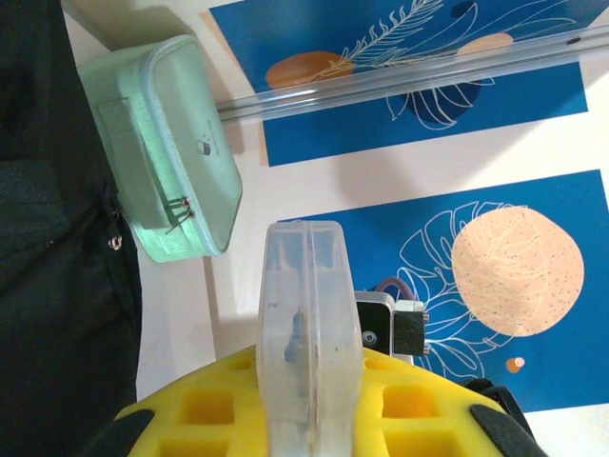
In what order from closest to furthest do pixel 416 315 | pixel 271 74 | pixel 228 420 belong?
1. pixel 228 420
2. pixel 416 315
3. pixel 271 74

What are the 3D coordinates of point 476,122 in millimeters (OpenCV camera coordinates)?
(329, -200, 716)

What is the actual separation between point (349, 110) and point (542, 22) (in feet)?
1.166

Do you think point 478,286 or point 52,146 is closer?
point 52,146

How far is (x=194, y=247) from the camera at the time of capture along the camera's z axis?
18.32 inches

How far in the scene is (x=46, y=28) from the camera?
0.746ft

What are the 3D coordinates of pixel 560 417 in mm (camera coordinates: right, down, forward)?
(455, 340, 660)

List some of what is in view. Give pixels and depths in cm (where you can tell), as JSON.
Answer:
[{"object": "clear pencil case", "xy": [309, 305]}, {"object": "metal rail", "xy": [400, 78], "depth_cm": 71.4}, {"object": "mint-green case", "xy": [157, 143], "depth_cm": 38.5}]

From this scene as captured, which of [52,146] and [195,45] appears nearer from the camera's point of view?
[52,146]

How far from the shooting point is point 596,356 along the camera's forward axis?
2.183ft

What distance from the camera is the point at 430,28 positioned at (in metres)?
0.596

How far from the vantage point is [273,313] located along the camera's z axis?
0.064 metres

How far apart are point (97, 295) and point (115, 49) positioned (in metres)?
0.370

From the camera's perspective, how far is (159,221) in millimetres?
425

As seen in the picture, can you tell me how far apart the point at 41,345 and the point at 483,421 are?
268mm

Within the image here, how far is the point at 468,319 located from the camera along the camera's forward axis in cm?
69.2

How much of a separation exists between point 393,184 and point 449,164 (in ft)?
0.372

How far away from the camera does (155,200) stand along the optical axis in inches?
16.18
